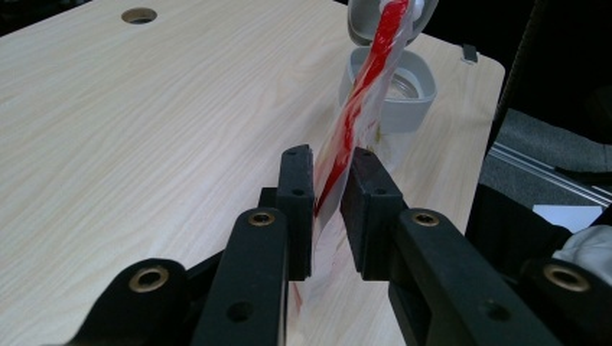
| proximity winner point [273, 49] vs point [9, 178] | Point [9, 178] |
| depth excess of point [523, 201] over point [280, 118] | 30.3 inches |
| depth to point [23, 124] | 12.5 inches |
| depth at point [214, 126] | 13.6 inches |
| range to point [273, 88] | 15.6 inches |
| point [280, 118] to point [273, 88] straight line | 2.2 inches |
